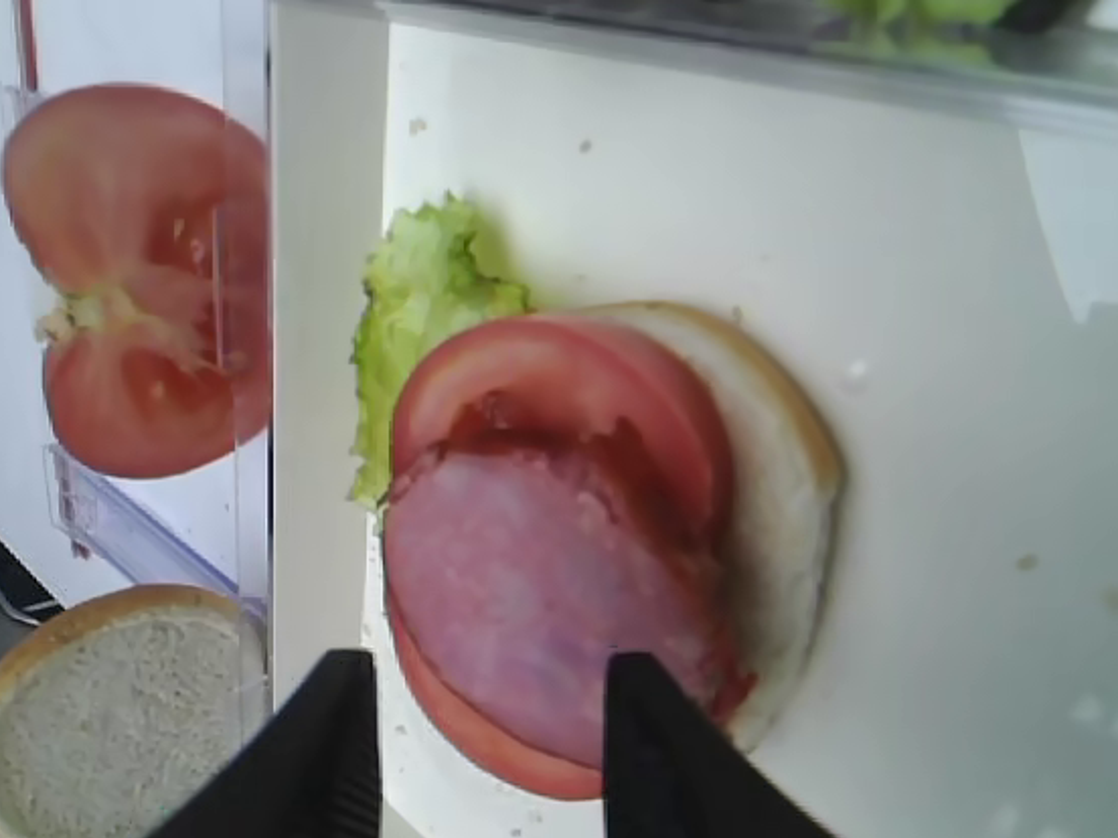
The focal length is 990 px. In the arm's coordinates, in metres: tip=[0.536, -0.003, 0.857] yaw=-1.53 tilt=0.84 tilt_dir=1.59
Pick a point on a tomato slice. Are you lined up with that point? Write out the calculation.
Tomato slice: pixel (551, 405)
Spot straight below the gripper: (716, 605)
Error right in the image ≈ -0.033 m
Error up in the image ≈ 0.024 m
Image right, in the arm's axes = (cos(yaw), sin(yaw)) = (cos(-1.53), sin(-1.53)) = (0.041, -0.999)
Image up, in the arm's axes = (-sin(yaw), cos(yaw)) = (0.999, 0.041)
Move = error right · image right + error up · image up = -0.033 · (0.041, -0.999) + 0.024 · (0.999, 0.041) = (0.023, 0.034) m
Target = tip + move = (0.536, -0.003) + (0.023, 0.034) = (0.559, 0.031) m
Length of the move = √(0.023² + 0.034²) = 0.041 m
Lined up (within 0.02 m)? 0.041 ≥ 0.02, so no
